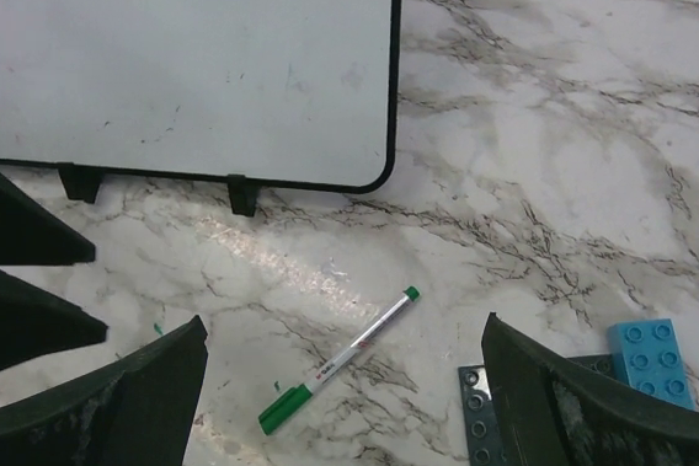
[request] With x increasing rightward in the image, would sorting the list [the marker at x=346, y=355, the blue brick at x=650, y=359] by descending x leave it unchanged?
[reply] no
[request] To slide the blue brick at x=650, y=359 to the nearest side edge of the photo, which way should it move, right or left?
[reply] right
